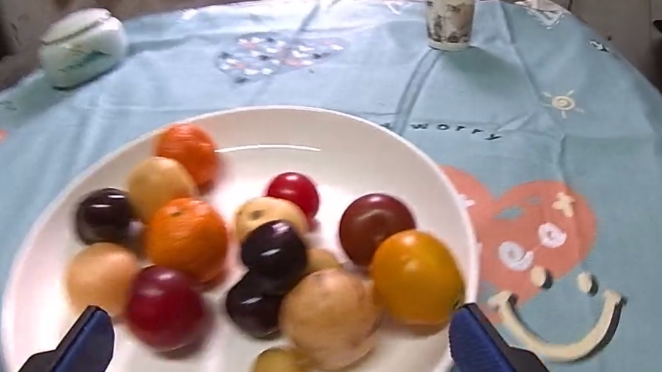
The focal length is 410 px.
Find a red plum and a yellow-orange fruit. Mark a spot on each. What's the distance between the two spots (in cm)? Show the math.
Red plum: at (163, 308), depth ≈ 16.8 cm
Yellow-orange fruit: at (415, 276), depth ≈ 15.3 cm
Difference in the image plane ≈ 10.6 cm
Depth difference = 16.8 - 15.3 = 1.5 cm
Straight-line distance = √(difference in the image plane² + depth difference²) = √(10.6² + 1.5²) = 10.7 cm
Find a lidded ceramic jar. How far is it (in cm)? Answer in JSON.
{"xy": [82, 46], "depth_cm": 48.2}
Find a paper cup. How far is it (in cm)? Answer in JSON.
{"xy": [449, 11], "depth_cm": 39.7}
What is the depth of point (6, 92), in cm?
54.0
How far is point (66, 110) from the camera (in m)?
0.452
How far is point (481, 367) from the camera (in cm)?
8.7
